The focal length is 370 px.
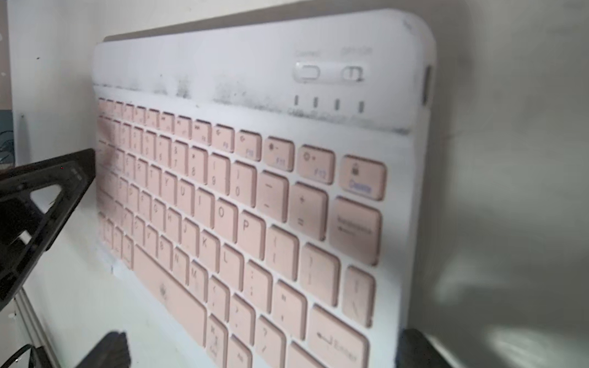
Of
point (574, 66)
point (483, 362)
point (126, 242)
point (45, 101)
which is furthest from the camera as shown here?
point (45, 101)

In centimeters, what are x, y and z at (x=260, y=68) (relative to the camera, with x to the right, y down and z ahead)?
(-1.2, -3.7, 12.2)

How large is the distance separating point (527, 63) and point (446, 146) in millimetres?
25

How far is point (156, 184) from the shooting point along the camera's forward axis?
19.0cm

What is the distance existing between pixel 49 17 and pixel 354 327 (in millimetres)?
402

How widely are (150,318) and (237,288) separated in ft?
0.392

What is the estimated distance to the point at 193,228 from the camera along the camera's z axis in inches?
6.64

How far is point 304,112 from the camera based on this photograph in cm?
11.2

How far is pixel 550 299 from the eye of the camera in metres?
0.092

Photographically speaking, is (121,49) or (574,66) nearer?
(574,66)

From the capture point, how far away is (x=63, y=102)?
13.05 inches

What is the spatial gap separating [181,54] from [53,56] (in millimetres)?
275

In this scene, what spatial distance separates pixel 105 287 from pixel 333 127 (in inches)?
10.33

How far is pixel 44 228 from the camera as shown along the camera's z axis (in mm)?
208

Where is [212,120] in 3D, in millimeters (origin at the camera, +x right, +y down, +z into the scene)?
(-33, -24, 146)

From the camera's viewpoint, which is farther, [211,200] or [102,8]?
[102,8]

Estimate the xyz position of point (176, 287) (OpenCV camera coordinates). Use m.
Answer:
(-0.060, 0.047, 0.187)

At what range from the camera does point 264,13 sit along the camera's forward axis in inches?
5.08

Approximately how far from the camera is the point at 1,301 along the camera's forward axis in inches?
7.68

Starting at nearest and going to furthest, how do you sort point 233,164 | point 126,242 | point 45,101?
1. point 233,164
2. point 126,242
3. point 45,101

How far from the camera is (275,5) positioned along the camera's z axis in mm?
125

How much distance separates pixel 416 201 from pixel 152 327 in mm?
201
